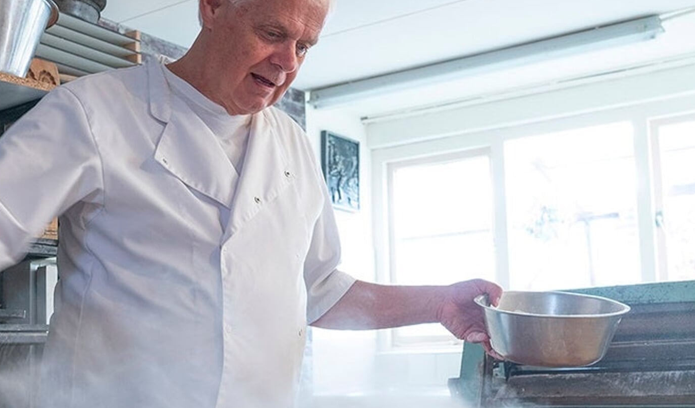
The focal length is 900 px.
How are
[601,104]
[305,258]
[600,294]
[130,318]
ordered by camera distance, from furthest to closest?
[601,104] → [600,294] → [305,258] → [130,318]

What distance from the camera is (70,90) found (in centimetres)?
138

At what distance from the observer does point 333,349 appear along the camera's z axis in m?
5.51

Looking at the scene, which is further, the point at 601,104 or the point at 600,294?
the point at 601,104

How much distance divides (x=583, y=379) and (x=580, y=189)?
12.3ft

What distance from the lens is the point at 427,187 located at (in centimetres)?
613

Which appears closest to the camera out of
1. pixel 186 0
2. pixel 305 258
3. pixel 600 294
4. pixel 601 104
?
pixel 305 258

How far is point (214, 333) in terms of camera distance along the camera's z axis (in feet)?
4.58

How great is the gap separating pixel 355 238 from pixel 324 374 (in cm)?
96

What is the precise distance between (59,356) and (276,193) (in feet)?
1.44

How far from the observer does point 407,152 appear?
6106 mm

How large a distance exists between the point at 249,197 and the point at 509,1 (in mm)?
3025

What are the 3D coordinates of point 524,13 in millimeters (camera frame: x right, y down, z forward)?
(859, -921, 4367)

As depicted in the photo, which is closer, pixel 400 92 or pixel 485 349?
pixel 485 349

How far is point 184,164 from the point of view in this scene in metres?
1.44

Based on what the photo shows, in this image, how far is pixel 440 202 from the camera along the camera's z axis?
6067 mm

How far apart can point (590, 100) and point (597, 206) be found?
0.63 m

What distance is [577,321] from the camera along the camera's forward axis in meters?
1.33

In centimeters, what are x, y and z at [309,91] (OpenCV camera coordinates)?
(-23, -69, 553)

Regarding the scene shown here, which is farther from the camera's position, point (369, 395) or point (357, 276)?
point (357, 276)

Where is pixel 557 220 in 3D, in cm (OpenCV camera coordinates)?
(128, 10, 546)

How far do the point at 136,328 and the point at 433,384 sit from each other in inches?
174

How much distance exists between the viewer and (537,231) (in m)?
5.53
